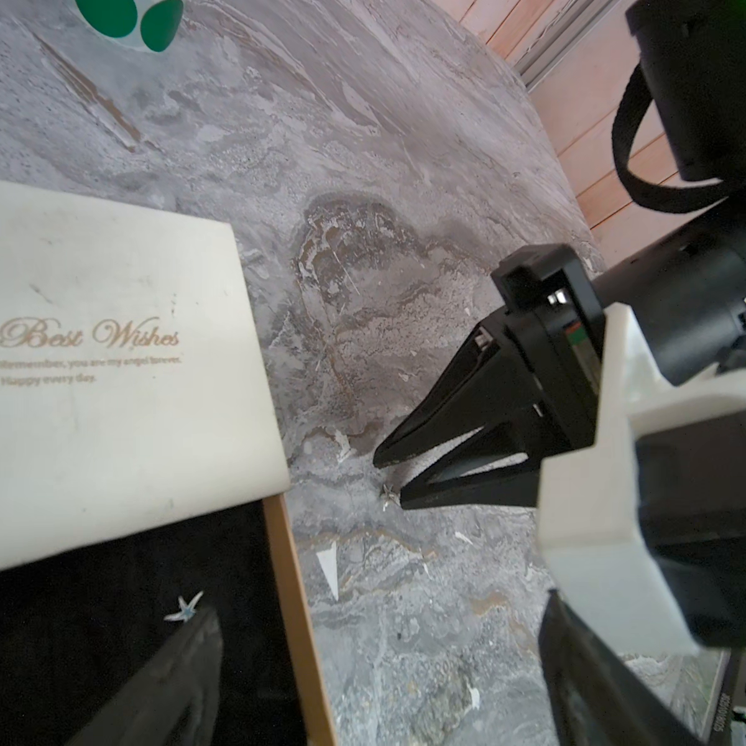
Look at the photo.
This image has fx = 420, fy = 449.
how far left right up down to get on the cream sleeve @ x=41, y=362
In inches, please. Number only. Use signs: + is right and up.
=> -3.2, 1.8
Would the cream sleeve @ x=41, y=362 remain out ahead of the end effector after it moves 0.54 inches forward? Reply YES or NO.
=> YES
